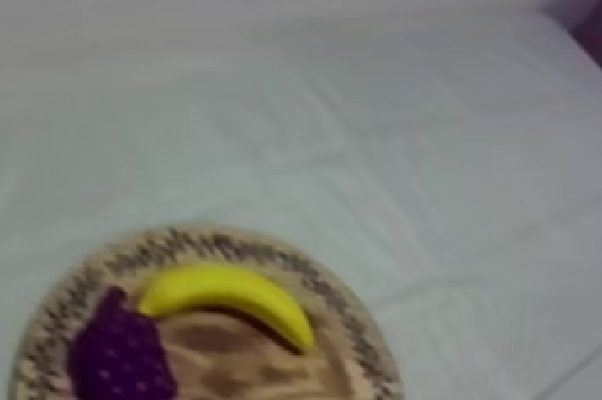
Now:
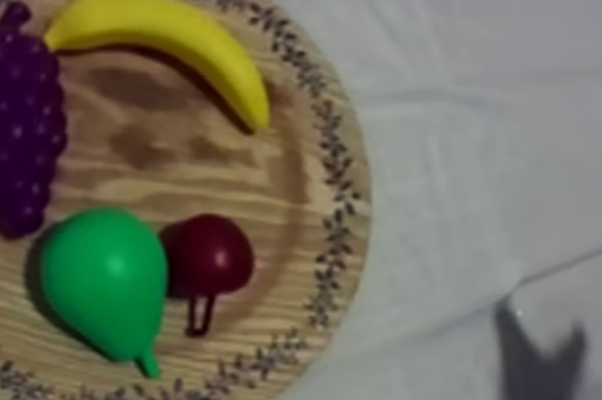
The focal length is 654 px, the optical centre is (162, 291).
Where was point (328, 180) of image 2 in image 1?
[365, 374]
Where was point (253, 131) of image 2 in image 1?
[303, 352]
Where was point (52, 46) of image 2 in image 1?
[148, 316]
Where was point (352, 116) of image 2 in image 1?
[372, 322]
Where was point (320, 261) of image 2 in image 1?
out of view
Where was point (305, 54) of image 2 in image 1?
[327, 284]
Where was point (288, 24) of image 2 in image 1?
[310, 263]
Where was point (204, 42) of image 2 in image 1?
[255, 292]
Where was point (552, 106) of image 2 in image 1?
[519, 259]
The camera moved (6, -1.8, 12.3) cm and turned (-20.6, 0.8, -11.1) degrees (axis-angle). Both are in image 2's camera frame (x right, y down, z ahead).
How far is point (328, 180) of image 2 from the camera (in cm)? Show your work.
Same point in image 1: (365, 374)
Lens distortion: too large to triangulate
Estimated depth ≈ 42.7 cm
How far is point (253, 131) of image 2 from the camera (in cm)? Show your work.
Same point in image 1: (303, 352)
Lens distortion: small
Without the rotation = (303, 352) rotated by (20.6, -0.8, 11.1) degrees = (305, 141)
Shift in x = 305 - 253 = 52 px
Pixels from centre = 305 - 162 = 143 px
Depth = (focal length × move right - pixels from centre × move ahead) / shift = (654 × 6 - 143 × 12.3) / 52 = (3924 - 1758.9) / 52 = 2165.1 / 52 = 41.6 cm
